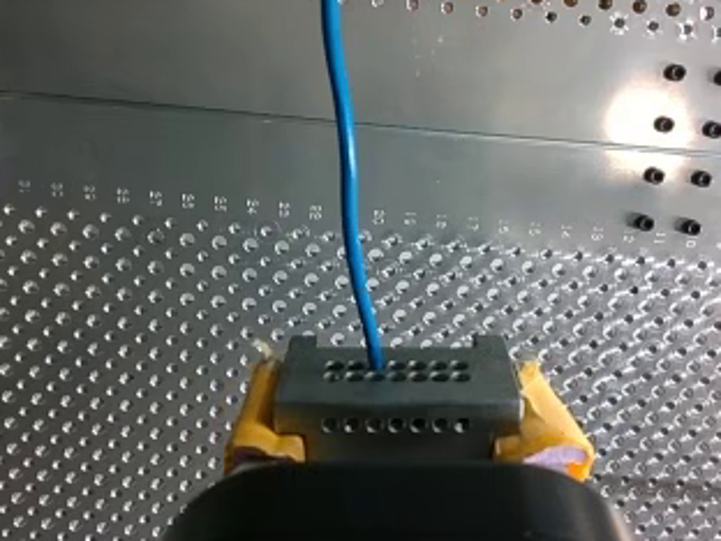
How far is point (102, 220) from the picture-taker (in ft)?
1.462

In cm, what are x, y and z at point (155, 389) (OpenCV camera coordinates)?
(-13.9, 8.1, 47.7)

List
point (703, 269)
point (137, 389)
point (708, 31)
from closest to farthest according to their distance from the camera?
point (708, 31) < point (703, 269) < point (137, 389)

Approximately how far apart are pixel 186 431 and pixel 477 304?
221 mm

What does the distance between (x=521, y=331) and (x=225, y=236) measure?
0.667 ft

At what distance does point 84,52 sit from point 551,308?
1.072ft

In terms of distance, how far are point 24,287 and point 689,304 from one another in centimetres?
43.3

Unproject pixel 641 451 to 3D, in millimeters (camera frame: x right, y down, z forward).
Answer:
(198, 128, 482)

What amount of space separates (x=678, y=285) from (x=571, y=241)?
0.077 metres

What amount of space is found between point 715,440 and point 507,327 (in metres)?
0.172

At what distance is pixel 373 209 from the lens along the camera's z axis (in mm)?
439

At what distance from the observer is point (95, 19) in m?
0.412

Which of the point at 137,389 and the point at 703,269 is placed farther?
the point at 137,389

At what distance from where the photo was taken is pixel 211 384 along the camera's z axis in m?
0.478

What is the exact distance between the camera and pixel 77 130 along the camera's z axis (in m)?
0.431

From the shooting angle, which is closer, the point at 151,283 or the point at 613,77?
the point at 613,77

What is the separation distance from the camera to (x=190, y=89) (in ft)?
1.384

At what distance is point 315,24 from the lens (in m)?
0.409

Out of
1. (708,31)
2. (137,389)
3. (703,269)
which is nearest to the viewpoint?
(708,31)

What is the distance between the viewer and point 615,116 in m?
0.419

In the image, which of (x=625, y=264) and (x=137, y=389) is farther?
(x=137, y=389)

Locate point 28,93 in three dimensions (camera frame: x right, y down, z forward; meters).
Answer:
(-0.198, -0.105, 0.427)

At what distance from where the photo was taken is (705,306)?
452 mm
